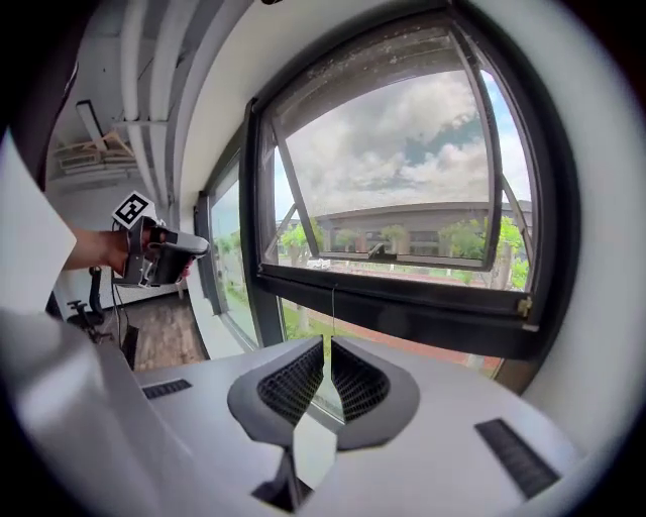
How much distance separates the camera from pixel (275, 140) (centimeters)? ~58.4 centimeters.
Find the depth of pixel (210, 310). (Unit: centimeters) ~201.3 centimeters.
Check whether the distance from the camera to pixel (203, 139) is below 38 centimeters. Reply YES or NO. NO.
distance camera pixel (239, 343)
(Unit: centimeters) ~131.7 centimeters.
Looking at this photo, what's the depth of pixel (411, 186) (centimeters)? ~35.0 centimeters.
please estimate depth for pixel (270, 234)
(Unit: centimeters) ~65.1 centimeters.
